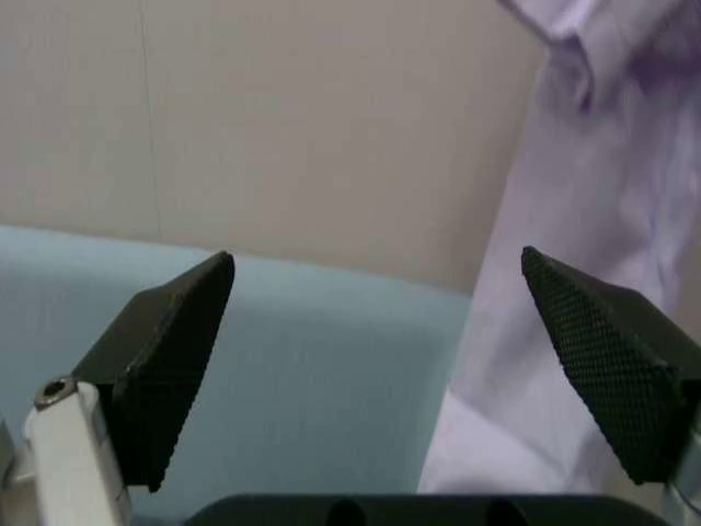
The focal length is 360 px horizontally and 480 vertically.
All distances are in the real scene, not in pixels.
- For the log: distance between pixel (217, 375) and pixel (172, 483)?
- about 21.8 centimeters
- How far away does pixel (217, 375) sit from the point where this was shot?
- about 62.8 centimeters
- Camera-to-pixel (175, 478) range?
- about 68.9 centimeters
